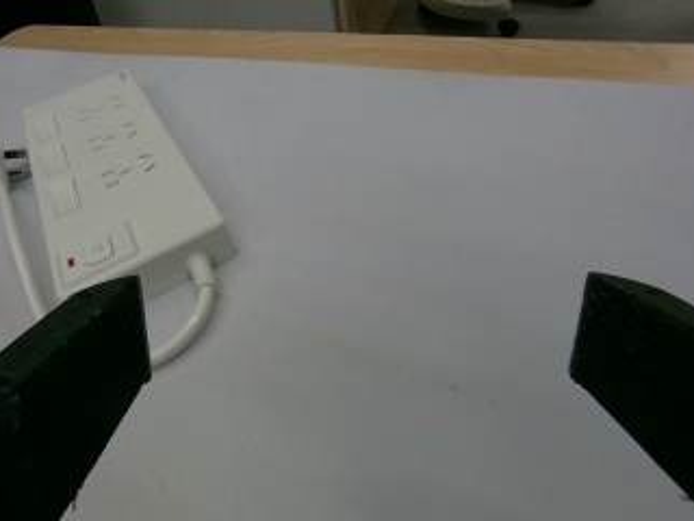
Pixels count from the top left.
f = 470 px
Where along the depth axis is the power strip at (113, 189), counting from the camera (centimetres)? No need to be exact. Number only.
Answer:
25
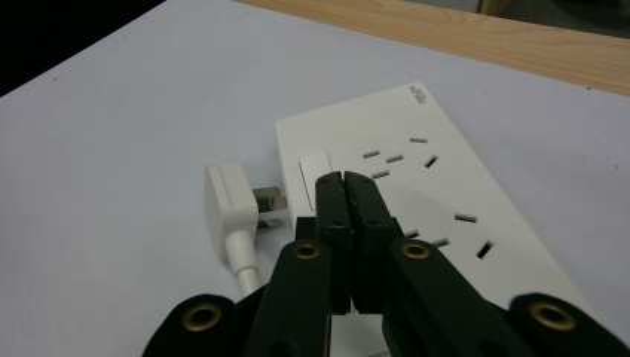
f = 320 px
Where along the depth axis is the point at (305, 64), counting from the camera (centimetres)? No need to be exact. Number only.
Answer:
25
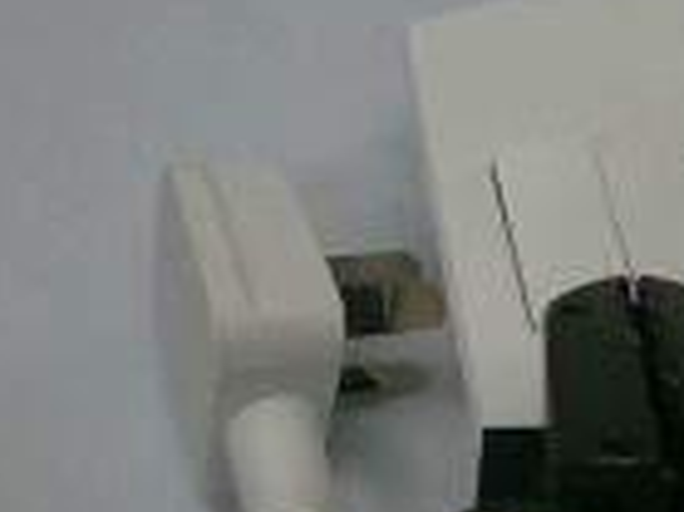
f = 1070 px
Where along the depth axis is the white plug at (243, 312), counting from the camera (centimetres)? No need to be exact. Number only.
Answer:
13
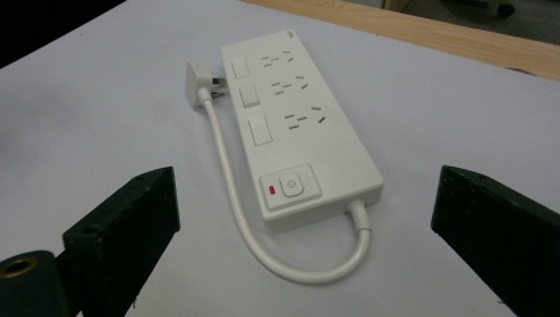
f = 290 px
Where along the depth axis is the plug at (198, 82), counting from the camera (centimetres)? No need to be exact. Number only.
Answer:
27
